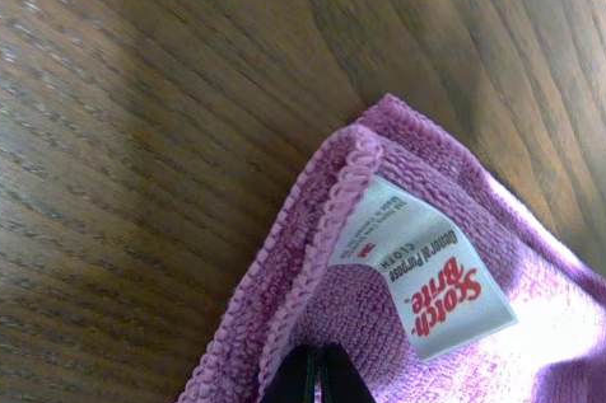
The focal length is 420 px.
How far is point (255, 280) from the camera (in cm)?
8.2
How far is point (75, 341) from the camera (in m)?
0.072
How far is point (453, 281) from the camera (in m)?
0.095
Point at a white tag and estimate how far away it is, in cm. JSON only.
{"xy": [401, 238], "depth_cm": 9.3}
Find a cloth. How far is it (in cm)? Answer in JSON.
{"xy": [593, 375], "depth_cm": 17.8}
